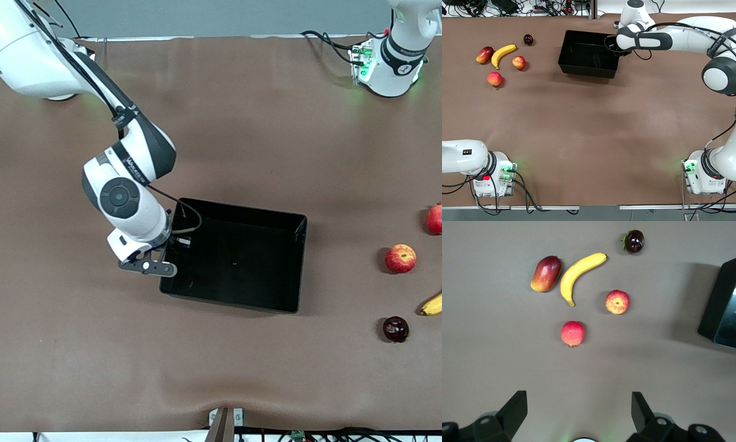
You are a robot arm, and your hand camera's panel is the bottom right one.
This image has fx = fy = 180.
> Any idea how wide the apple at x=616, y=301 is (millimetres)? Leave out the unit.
72
